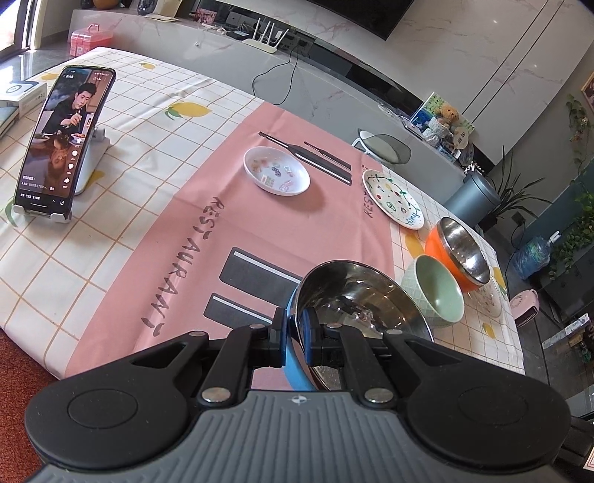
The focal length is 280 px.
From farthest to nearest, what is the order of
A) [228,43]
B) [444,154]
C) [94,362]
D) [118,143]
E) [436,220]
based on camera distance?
[444,154] → [228,43] → [436,220] → [118,143] → [94,362]

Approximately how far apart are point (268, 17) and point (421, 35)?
904 millimetres

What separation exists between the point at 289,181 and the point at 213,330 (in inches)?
9.07

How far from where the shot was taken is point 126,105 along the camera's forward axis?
0.323 metres

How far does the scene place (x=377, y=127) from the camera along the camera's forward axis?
4.562ft

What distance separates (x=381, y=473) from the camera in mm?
35

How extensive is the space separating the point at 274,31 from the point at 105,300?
1682 millimetres

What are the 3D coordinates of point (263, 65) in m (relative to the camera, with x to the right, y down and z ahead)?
(-0.184, -0.984, 1.249)

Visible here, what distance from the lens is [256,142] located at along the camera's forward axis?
1.302ft

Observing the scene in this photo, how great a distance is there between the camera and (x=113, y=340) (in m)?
0.162

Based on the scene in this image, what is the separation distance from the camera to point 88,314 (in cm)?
16.2

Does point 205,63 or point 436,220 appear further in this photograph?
point 205,63

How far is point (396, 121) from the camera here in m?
1.388

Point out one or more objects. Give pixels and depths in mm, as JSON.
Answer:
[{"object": "blue steel-lined bowl", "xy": [356, 294], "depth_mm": 209}, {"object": "pink placemat", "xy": [208, 238], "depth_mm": 257}]

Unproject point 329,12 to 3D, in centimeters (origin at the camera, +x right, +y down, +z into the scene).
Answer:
(18.4, -134.6, 114.8)

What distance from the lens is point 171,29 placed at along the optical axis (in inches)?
43.65

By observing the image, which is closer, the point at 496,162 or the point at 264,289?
the point at 264,289

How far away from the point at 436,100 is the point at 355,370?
1.811 metres
